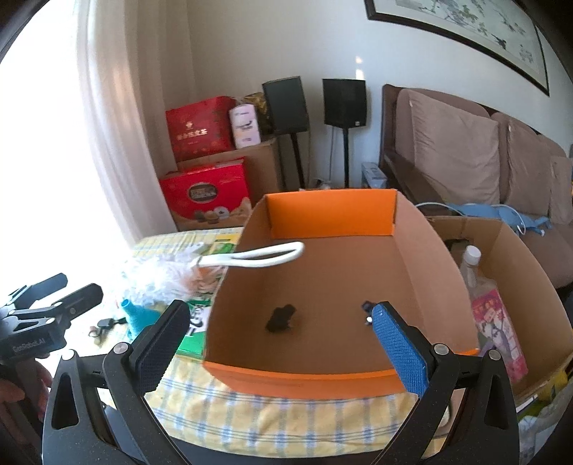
A string stretched from the point at column 354, row 317 to the point at column 436, row 251 would measure 13.8 centimeters.
The point at column 410, row 141 lies at a distance from the point at column 164, row 201 of about 98.2 centimeters.
The point at column 410, row 141 appears at a camera distance of 75.7 centimeters.
The 3D distance between the point at column 271, row 140 and the point at column 178, row 367 comes to 75.6 centimeters.
